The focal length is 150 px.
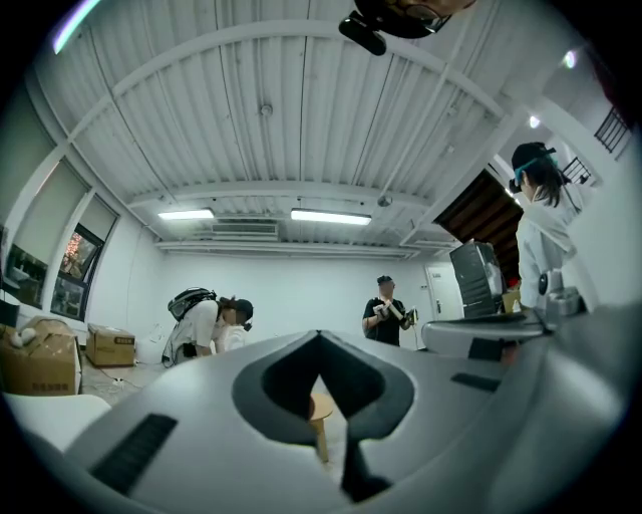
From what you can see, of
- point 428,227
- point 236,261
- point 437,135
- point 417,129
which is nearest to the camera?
point 417,129

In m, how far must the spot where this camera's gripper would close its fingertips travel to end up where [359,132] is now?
1.904

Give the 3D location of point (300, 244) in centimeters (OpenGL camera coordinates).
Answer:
(-38.4, 24.7, -286.0)

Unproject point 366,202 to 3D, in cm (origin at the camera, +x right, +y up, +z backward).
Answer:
(74.3, 88.9, -229.9)

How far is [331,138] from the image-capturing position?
4.598ft

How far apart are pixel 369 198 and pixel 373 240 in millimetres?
1550

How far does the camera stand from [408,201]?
6.594 feet

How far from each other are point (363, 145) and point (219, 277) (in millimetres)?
3424

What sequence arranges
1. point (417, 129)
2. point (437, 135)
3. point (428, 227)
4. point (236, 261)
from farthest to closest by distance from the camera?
point (236, 261) > point (428, 227) > point (437, 135) > point (417, 129)

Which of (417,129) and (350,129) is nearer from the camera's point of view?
(417,129)

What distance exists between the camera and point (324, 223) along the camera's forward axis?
9.202ft

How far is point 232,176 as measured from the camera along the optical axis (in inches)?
68.41

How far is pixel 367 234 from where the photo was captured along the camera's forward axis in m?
3.149

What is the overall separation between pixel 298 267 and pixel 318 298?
2.512 ft

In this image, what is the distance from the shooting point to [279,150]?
1.499m

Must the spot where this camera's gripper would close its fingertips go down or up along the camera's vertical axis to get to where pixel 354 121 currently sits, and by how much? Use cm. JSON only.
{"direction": "up", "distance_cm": 145.3}

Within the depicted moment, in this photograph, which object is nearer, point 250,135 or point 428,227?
point 250,135

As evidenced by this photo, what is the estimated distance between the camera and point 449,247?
3.099m

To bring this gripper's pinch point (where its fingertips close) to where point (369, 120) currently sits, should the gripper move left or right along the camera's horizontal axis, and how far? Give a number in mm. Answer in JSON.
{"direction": "right", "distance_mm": 499}

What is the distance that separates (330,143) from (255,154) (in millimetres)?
891

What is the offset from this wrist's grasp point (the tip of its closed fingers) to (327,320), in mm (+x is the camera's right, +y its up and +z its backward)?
(126, -1164, -2658)

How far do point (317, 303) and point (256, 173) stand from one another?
2.441 m

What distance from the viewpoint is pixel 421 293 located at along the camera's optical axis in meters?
3.208

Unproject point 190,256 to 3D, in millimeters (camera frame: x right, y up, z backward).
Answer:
(-3060, 20, -2904)

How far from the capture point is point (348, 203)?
91.66 inches

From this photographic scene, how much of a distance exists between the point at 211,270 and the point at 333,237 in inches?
109.26

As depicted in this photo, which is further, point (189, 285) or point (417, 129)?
point (189, 285)
